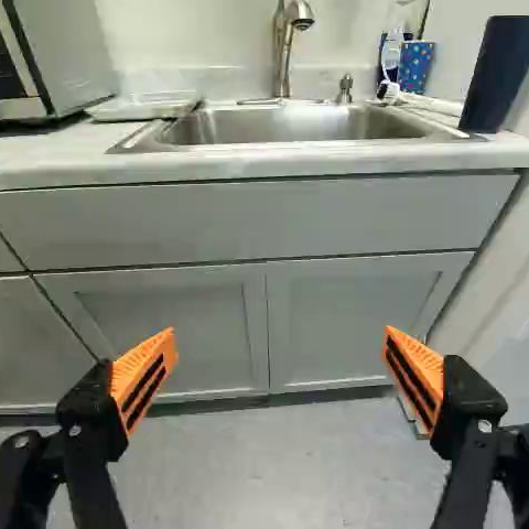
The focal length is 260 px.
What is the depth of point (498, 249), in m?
0.528
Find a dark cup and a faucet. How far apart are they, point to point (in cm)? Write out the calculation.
Dark cup: at (505, 76), depth: about 41.7 cm
Faucet: at (282, 52), depth: about 69.2 cm
Gap across the image: about 44.8 cm
Depth gap = 69.2 - 41.7 = 27.5 cm
Distance = sqrt(gap across the image^2 + depth gap^2) = sqrt(44.8^2 + 27.5^2) = 52.6 cm
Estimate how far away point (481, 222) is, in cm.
50.7
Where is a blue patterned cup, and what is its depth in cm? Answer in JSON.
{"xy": [414, 69], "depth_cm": 70.0}
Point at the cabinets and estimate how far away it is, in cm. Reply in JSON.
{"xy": [166, 313], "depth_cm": 59.1}
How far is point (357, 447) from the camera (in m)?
0.846
